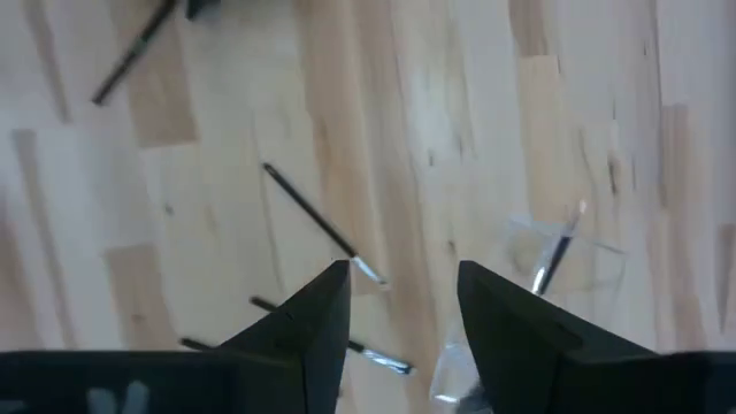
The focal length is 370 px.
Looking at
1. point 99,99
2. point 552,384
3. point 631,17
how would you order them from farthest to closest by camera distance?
point 631,17
point 99,99
point 552,384

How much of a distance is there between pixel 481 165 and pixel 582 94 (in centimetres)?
10.8

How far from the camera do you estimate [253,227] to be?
30.4 cm

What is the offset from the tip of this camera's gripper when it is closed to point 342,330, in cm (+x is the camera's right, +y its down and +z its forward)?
(-1.7, 1.0, -2.1)

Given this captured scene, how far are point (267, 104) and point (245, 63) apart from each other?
3.5cm

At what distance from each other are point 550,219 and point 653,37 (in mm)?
180

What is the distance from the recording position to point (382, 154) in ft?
1.014

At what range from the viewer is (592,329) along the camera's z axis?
0.215 ft

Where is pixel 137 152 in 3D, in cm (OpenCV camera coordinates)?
(-18.1, -4.3, 28.9)

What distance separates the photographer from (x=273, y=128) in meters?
0.298

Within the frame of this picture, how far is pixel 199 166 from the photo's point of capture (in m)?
0.295

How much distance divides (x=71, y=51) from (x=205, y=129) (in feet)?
0.362

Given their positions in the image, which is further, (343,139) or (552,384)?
(343,139)

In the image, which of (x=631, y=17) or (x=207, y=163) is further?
(x=631, y=17)

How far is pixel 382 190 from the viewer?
31.2 centimetres

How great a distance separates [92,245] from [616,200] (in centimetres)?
44.4

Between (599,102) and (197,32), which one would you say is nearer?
(197,32)

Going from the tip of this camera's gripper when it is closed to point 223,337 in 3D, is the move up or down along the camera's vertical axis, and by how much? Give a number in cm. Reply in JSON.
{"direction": "down", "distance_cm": 8.9}

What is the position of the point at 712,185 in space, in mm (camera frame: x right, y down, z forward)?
(316, -20, 342)

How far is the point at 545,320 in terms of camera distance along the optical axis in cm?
6.9

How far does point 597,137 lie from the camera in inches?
12.84

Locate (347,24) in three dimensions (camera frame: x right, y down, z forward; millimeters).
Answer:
(-17, -145, 296)

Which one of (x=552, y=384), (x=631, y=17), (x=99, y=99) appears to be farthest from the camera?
(x=631, y=17)

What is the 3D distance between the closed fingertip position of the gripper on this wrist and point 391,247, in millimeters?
209

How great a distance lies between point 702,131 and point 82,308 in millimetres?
553

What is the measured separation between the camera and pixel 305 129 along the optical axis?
30.1cm

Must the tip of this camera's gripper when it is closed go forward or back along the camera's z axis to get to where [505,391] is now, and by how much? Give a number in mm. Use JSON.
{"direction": "back", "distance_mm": 31}
